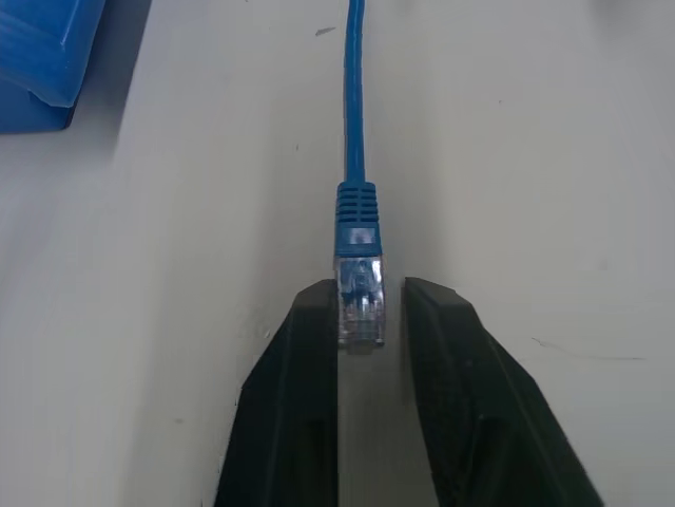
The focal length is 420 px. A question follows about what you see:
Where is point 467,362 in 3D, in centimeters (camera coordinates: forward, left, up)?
(6.7, -2.1, -1.7)

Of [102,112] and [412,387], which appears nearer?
[412,387]

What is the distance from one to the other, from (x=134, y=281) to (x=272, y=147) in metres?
0.055

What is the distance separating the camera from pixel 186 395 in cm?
10.1

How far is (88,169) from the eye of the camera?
0.430 feet

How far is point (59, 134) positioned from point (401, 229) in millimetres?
119

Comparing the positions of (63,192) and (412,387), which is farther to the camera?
(63,192)

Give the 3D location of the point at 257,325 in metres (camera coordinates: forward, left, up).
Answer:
(0.106, 0.020, -0.018)

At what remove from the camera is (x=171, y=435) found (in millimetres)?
98

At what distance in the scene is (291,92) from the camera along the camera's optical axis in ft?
0.424

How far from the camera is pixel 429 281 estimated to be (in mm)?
104

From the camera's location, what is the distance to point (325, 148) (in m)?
0.121

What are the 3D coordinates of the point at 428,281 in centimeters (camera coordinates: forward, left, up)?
(10.0, -2.2, -0.6)

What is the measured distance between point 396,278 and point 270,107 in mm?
67

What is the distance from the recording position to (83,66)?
124mm

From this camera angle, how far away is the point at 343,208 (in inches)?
4.08

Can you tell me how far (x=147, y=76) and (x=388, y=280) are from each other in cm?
11.0

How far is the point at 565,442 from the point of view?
59mm

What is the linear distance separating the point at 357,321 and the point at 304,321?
19mm

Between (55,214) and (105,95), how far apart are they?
0.045 metres
